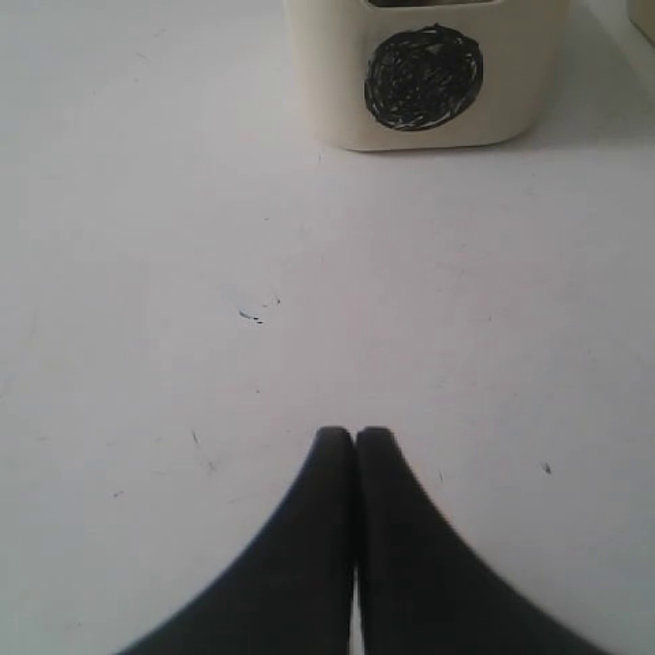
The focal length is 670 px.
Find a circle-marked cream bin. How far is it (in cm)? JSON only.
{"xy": [442, 74], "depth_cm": 38.3}
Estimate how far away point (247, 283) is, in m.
0.34
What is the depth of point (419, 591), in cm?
7.0
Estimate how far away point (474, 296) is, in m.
0.33
